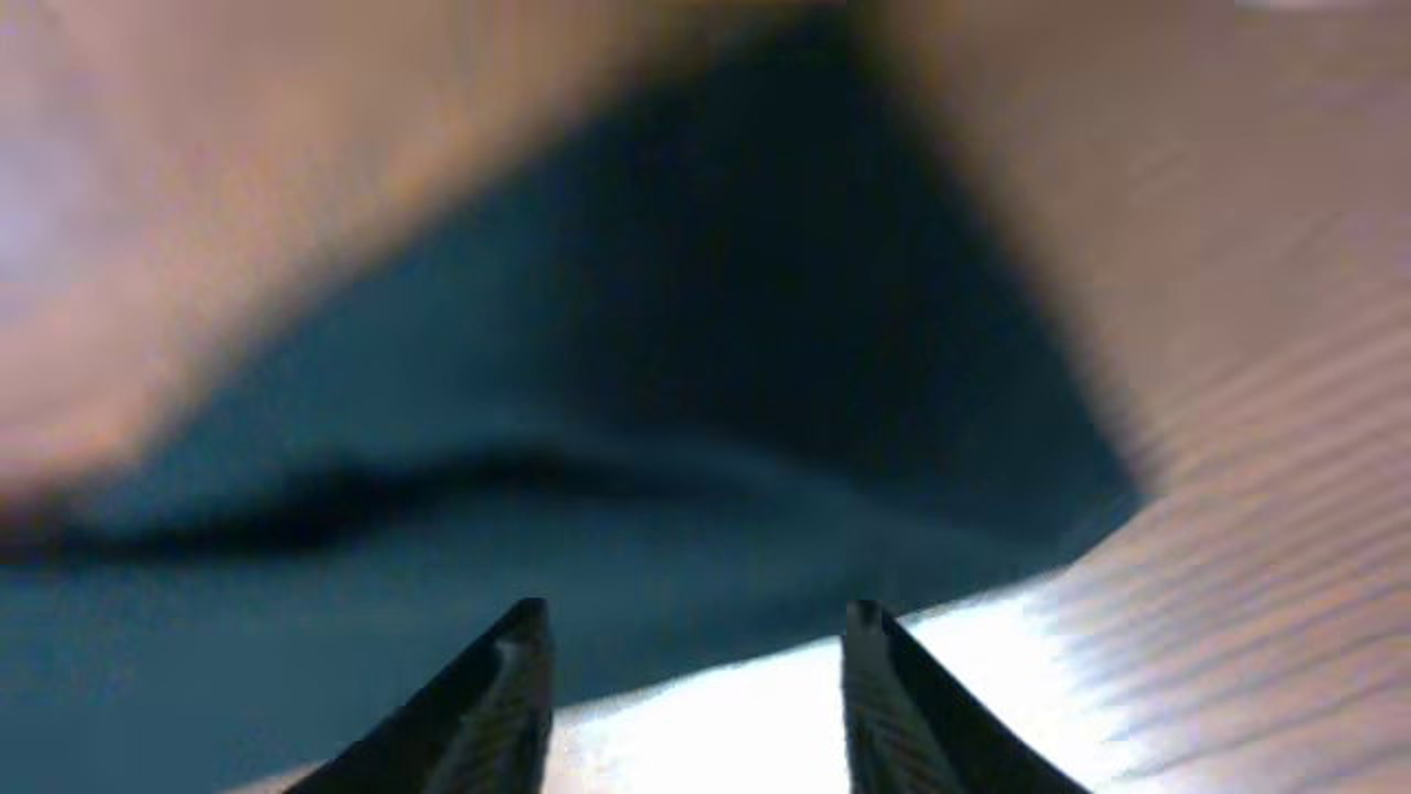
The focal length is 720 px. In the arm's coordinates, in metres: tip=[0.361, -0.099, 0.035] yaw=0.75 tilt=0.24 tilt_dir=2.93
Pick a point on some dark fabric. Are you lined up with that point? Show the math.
Dark fabric: at (684, 406)
Going straight down, the gripper lands at: (734, 514)
Offset right in the image ≈ -0.010 m
Offset up in the image ≈ 0.022 m
Image right, in the arm's axes = (cos(yaw), sin(yaw)) = (cos(0.75), sin(0.75)) = (0.732, 0.682)
Image up, in the arm's axes = (-sin(yaw), cos(yaw)) = (-0.682, 0.732)
Move = offset right × image right + offset up × image up = -0.010 × (0.732, 0.682) + 0.022 × (-0.682, 0.732) = (-0.022, 0.009) m
Target = tip + move = (0.361, -0.099) + (-0.022, 0.009) = (0.339, -0.090) m
Distance to move = √((-0.022)² + 0.009²) = 0.024 m
Lined up (within 0.02 m)? 0.024 ≥ 0.02, so no
